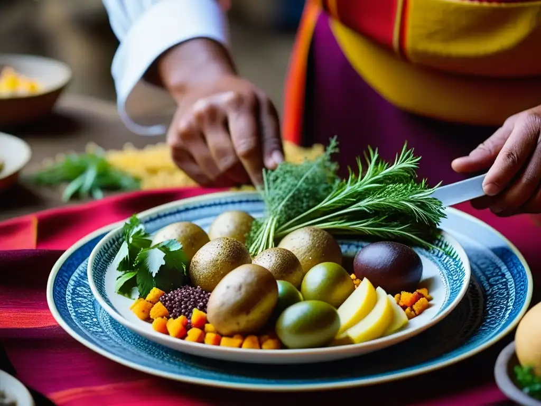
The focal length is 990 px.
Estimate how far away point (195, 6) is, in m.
1.038
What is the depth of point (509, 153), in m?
0.765
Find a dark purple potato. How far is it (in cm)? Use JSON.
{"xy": [389, 266], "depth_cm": 71.4}
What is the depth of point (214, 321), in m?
0.648
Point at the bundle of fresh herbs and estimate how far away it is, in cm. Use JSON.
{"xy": [348, 200], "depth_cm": 81.1}
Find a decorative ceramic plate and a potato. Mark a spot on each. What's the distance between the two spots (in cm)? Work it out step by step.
Decorative ceramic plate: at (407, 358), depth ≈ 64.8 cm
Potato: at (243, 300), depth ≈ 63.8 cm
Gap across the image ≈ 11.4 cm
Depth gap = 64.8 - 63.8 = 1.0 cm
Total distance = sqrt(gap across the image^2 + depth gap^2) = sqrt(11.4^2 + 1.0^2) = 11.4 cm
